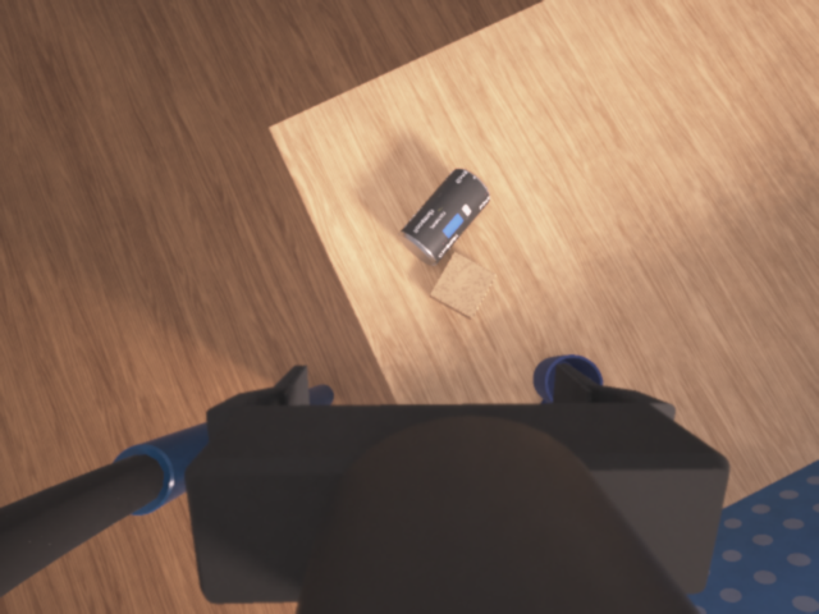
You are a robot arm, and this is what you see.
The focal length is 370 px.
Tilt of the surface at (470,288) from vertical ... 90°
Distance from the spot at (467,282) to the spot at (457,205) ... 10 centimetres
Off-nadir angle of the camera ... 7°
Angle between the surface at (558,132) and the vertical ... 90°
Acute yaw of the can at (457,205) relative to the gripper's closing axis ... 50°
